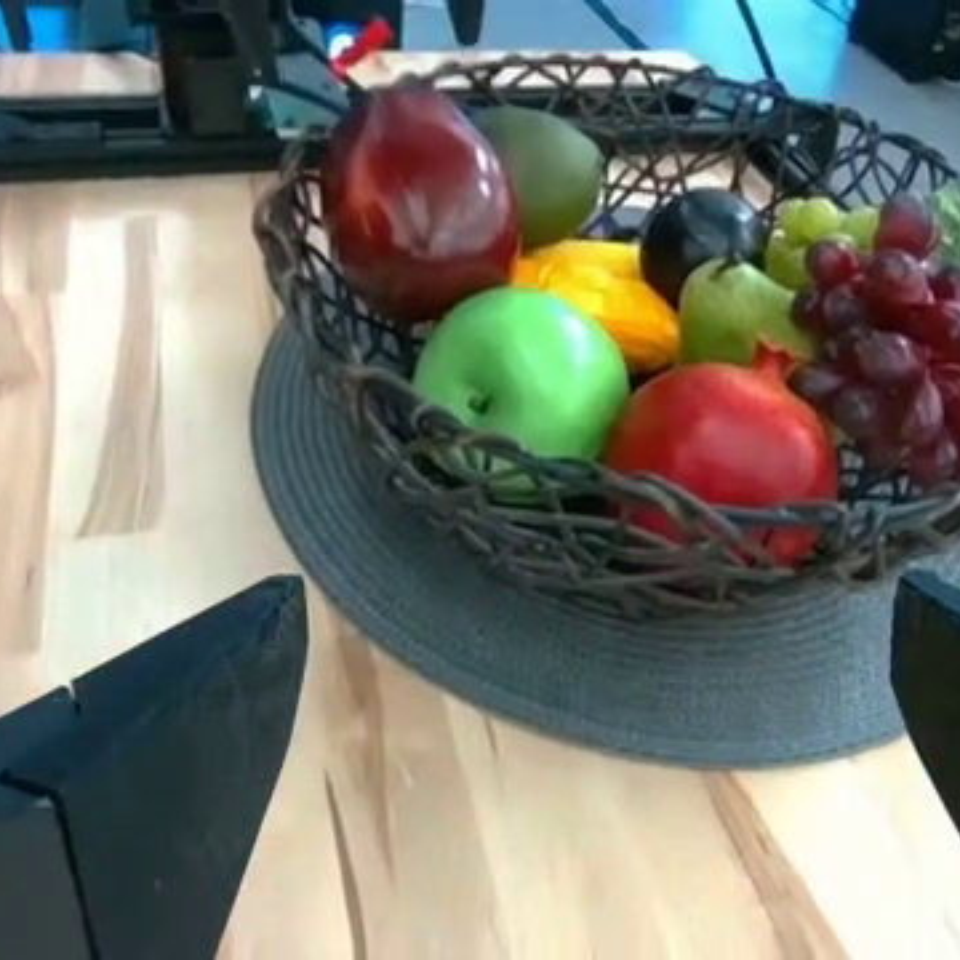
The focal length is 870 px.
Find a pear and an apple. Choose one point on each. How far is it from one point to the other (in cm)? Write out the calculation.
Pear: at (737, 302), depth: about 31.6 cm
Apple: at (524, 369), depth: about 30.0 cm
Gap across the image: about 8.2 cm
Depth gap = 31.6 - 30.0 = 1.6 cm
Distance = sqrt(gap across the image^2 + depth gap^2) = sqrt(8.2^2 + 1.6^2) = 8.4 cm
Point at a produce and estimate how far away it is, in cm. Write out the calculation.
Position in the image: (417, 198)
Edge pixels: (361, 103), (462, 297)
Size in the image = sqrt((462 - 361)^2 + (297 - 103)^2) = 219 px
Real size: about 8.6 cm
Distance from the camera = focal length * real size / size in the image = 870 * 8.6 / 219 = 34.2 cm
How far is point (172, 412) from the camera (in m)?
0.381
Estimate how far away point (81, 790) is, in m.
0.063
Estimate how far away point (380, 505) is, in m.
0.351
